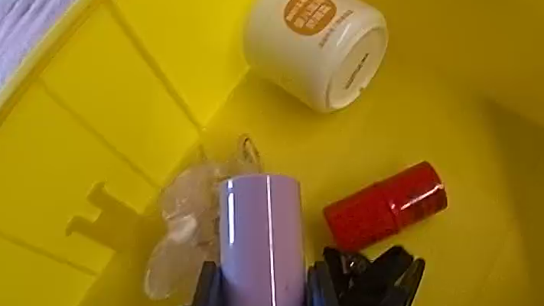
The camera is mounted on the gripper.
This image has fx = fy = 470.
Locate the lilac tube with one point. (262,231)
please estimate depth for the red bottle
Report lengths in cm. 19.9 centimetres from the camera.
